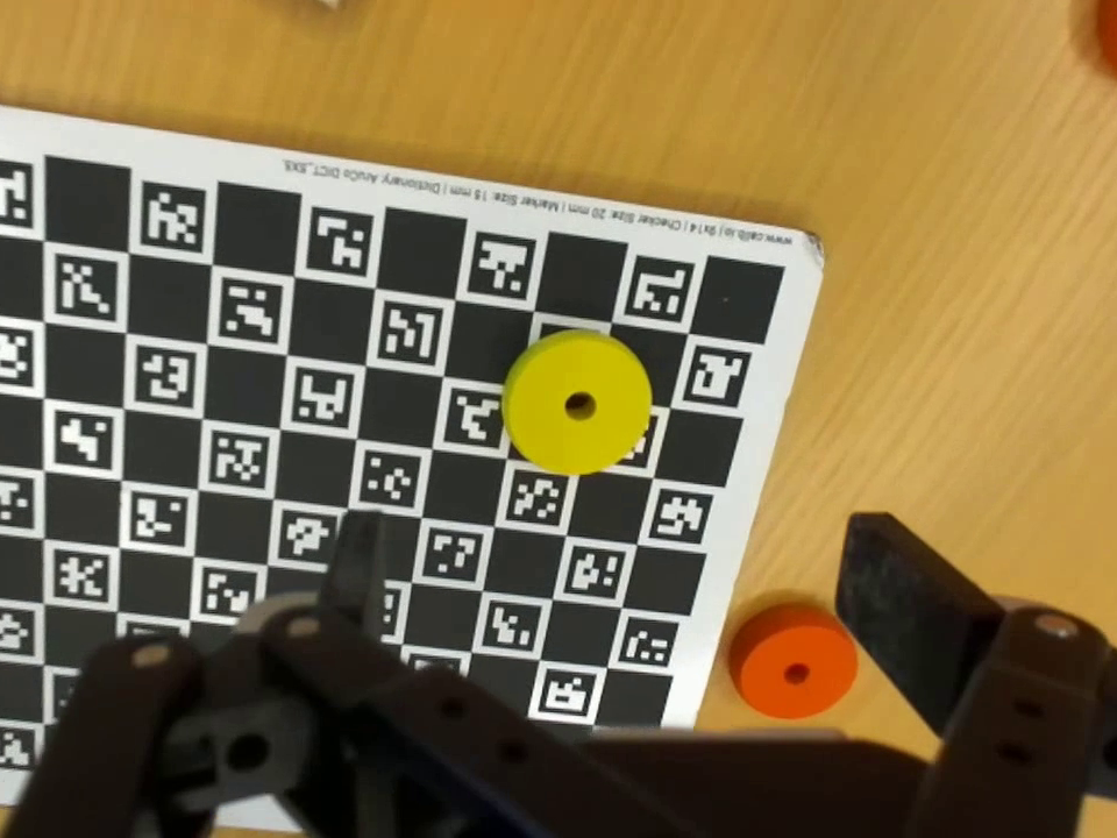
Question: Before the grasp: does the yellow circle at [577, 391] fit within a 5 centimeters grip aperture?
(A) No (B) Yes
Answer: B

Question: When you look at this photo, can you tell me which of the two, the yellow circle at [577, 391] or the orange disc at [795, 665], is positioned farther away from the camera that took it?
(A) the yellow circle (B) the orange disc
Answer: B

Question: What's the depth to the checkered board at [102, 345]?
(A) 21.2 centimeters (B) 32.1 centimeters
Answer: A

